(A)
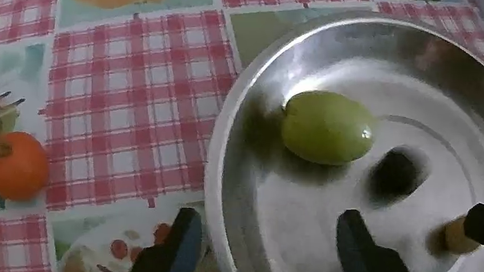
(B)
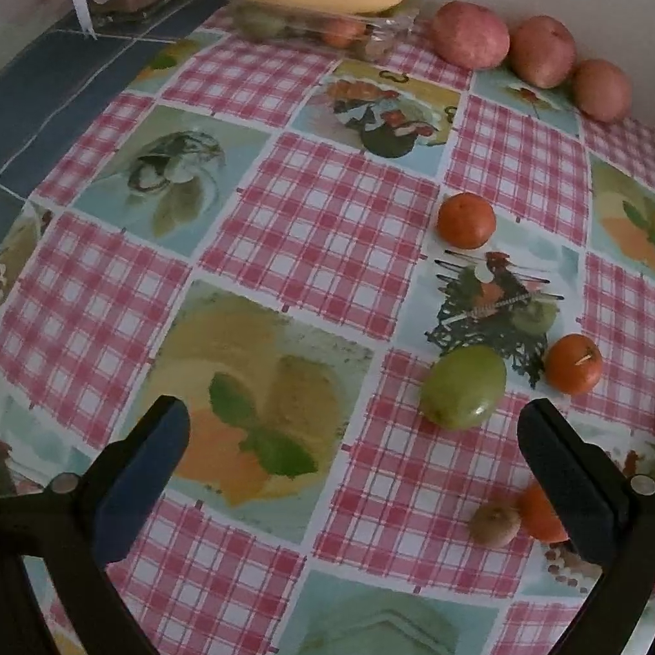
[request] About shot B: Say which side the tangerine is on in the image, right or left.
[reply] right
